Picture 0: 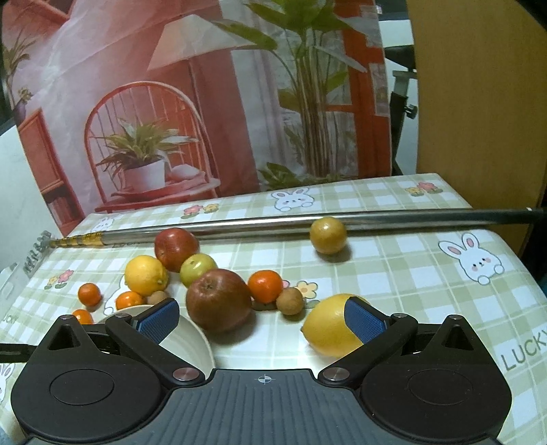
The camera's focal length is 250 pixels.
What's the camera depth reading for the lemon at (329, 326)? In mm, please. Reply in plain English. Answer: Looks like 186 millimetres.
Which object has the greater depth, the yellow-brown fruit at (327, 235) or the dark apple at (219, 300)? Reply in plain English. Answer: The more distant is the yellow-brown fruit.
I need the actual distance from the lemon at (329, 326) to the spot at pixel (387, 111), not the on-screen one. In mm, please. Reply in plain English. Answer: ~620 millimetres
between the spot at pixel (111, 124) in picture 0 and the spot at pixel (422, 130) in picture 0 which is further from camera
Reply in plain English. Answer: The spot at pixel (111, 124) in picture 0.
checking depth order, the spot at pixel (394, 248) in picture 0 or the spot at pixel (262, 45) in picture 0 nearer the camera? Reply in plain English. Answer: It looks like the spot at pixel (394, 248) in picture 0 is nearer.
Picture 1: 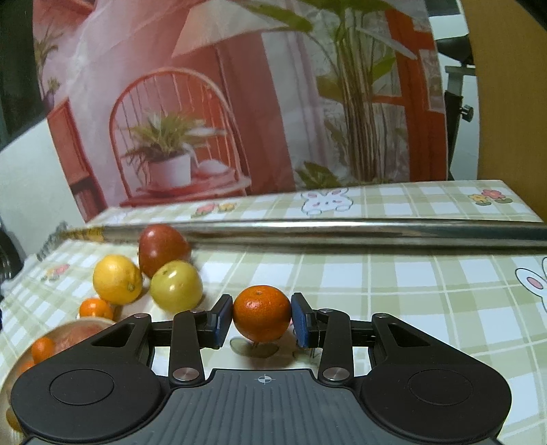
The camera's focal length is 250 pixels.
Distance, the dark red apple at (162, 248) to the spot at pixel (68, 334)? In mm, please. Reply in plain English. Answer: I'd say 129 millimetres.
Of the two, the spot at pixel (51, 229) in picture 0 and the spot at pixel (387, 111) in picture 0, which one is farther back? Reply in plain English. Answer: Looks like the spot at pixel (51, 229) in picture 0.
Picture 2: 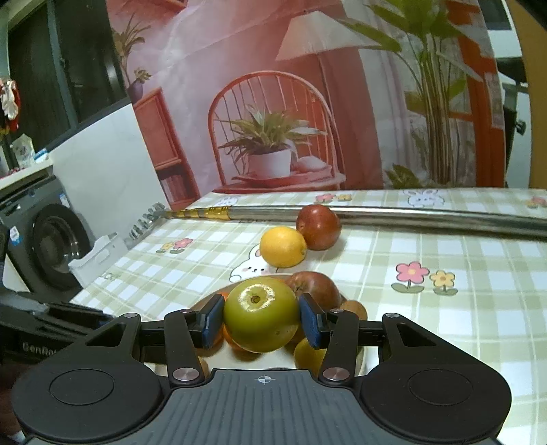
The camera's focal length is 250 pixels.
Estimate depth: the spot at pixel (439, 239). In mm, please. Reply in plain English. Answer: 289 millimetres.
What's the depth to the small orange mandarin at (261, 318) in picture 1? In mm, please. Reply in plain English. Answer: The small orange mandarin at (261, 318) in picture 1 sits about 129 millimetres away.
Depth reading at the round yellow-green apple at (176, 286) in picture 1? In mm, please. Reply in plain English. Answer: It's about 200 millimetres away.
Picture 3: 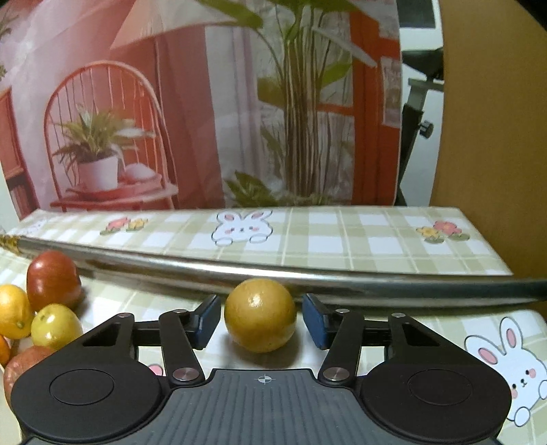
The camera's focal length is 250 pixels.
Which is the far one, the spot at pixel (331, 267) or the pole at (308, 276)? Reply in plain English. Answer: The spot at pixel (331, 267) sits farther back.
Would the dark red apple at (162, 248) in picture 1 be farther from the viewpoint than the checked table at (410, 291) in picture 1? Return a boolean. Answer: true
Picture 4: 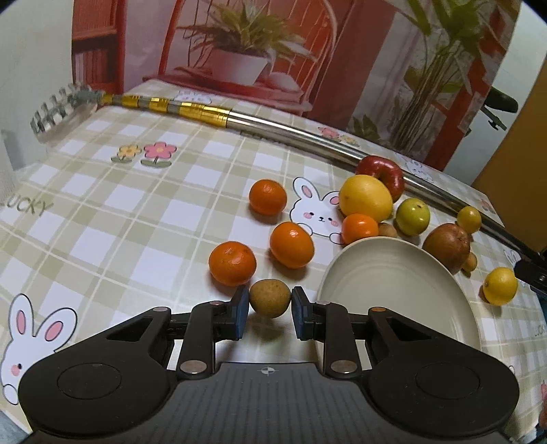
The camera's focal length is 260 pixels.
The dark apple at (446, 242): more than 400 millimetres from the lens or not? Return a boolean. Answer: false
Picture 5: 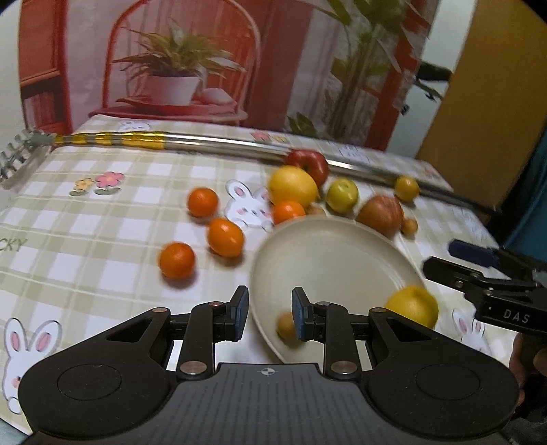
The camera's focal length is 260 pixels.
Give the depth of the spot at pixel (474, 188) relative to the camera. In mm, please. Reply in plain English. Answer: 522 millimetres from the camera.
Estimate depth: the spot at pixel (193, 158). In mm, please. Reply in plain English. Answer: That's 374 millimetres.
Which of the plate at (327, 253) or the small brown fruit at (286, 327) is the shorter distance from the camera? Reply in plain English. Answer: It's the small brown fruit.
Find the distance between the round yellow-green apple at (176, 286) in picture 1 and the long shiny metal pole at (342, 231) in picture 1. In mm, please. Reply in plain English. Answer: Around 157 millimetres.
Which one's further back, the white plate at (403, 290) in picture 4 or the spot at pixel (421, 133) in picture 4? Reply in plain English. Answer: I'd go with the spot at pixel (421, 133) in picture 4.
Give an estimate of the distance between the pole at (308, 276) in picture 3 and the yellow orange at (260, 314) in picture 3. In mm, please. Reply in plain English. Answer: 56 millimetres or so.
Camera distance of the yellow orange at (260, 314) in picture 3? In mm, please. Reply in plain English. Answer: Looks like 141 millimetres.
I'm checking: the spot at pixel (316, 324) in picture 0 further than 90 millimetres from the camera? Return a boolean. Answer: true
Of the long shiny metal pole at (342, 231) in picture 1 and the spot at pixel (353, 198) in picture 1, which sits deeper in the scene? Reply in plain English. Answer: It's the spot at pixel (353, 198) in picture 1.
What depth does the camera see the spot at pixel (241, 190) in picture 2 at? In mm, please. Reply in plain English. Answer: The camera is 866 millimetres from the spot at pixel (241, 190) in picture 2.
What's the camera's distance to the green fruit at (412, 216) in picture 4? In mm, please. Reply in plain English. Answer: 271 millimetres or so.
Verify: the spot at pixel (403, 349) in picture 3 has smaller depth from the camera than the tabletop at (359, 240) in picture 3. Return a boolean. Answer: true
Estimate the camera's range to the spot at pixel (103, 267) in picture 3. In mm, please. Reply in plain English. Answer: Around 224 millimetres.
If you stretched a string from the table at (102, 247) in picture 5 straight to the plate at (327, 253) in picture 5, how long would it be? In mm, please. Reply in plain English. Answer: Somewhere around 244 millimetres.
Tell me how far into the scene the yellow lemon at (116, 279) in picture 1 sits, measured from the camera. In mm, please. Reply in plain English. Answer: The depth is 219 millimetres.
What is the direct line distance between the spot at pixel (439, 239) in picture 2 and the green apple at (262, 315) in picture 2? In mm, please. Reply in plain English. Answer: About 294 millimetres, straight-line.
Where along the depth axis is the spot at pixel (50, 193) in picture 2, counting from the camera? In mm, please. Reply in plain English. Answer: The camera is 1081 millimetres from the spot at pixel (50, 193) in picture 2.
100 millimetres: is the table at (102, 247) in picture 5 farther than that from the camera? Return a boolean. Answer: true
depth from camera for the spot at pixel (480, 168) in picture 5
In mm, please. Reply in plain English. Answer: It's roughly 496 millimetres from the lens.
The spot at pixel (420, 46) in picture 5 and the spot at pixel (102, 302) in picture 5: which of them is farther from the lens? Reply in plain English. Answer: That would be the spot at pixel (420, 46) in picture 5.
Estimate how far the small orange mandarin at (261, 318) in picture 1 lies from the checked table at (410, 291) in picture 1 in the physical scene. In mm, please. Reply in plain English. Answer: It comes to 127 millimetres.
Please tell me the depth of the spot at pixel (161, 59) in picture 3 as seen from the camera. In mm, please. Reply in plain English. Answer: 396 millimetres.
